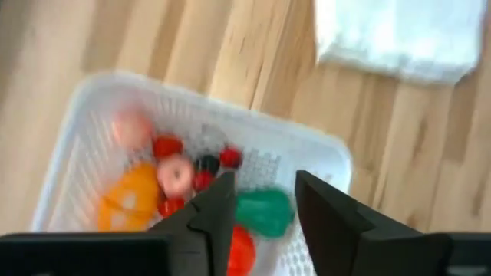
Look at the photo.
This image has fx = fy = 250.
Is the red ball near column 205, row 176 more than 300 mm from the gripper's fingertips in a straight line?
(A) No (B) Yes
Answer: A
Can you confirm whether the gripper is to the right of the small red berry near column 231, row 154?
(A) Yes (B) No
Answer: A
